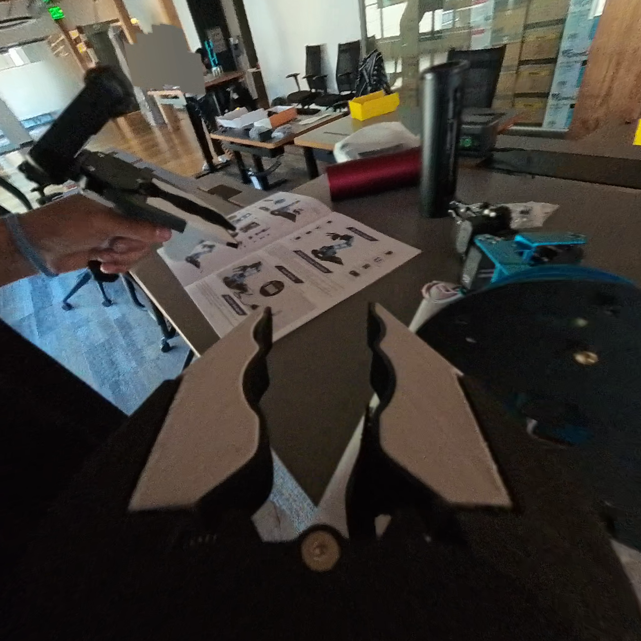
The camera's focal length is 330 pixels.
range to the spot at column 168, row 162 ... 495 centimetres.
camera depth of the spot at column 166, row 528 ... 6 centimetres.
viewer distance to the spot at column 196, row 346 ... 40 centimetres.
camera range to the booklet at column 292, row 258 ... 51 centimetres.
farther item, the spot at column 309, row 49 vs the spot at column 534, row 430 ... The spot at column 309, row 49.
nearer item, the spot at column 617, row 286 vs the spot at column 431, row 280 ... The spot at column 617, row 286.
